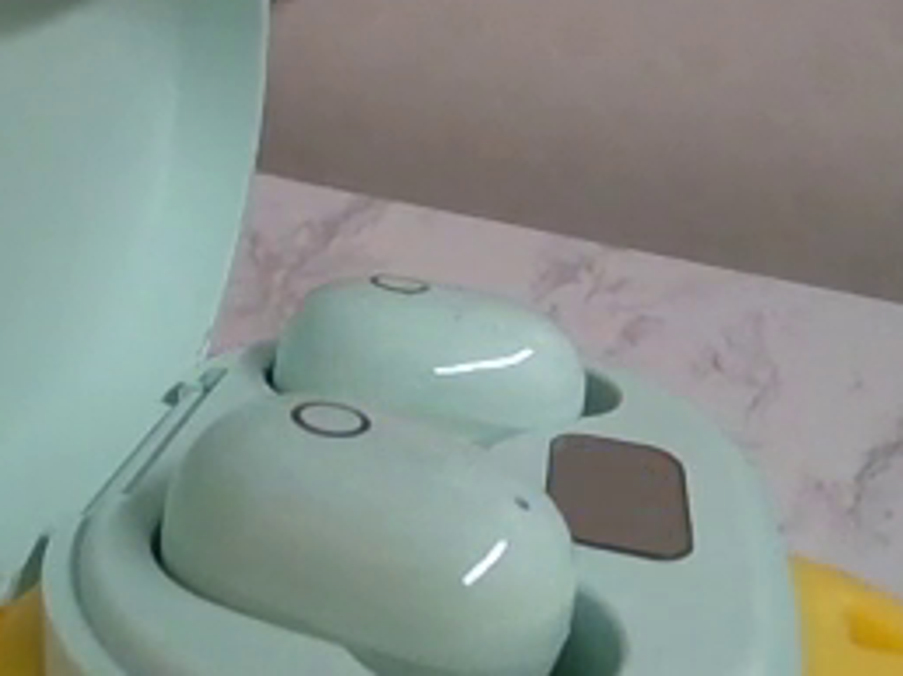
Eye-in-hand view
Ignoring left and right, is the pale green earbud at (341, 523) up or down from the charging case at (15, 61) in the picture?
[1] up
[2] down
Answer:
2
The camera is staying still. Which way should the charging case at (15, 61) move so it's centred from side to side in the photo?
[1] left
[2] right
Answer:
2
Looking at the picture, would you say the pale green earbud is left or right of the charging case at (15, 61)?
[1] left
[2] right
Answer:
2
